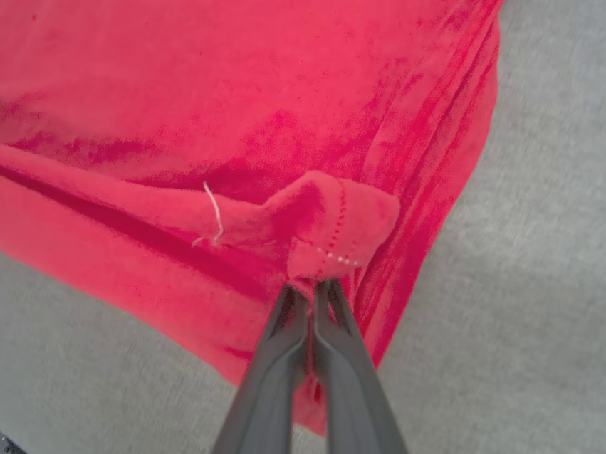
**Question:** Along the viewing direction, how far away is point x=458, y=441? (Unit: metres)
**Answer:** 0.143m

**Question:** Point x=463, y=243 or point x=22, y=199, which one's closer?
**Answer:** point x=463, y=243

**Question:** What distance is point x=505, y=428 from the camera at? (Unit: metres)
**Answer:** 0.140m

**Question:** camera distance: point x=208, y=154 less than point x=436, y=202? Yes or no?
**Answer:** no

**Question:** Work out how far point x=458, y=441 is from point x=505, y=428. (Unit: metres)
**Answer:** 0.019m

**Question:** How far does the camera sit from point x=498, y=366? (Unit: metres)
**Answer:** 0.142m

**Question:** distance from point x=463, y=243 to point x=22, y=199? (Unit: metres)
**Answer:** 0.209m

